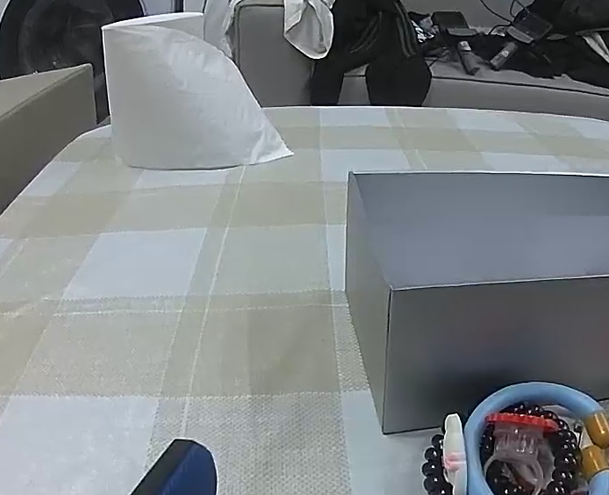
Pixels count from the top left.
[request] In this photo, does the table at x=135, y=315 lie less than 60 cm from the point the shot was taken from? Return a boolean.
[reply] true
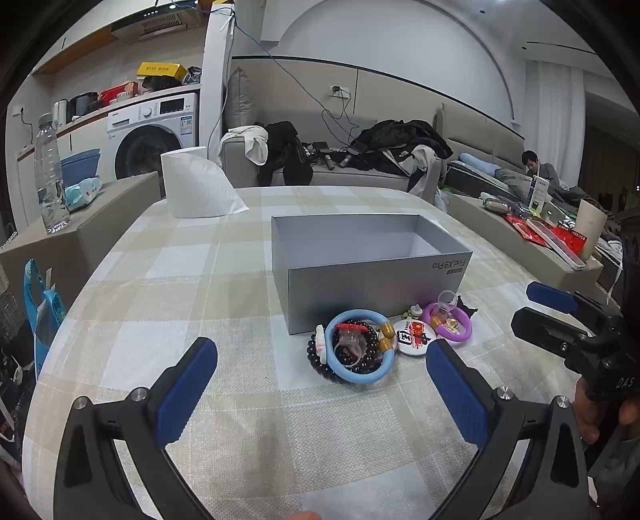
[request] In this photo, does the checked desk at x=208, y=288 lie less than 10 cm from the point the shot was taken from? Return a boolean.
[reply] false
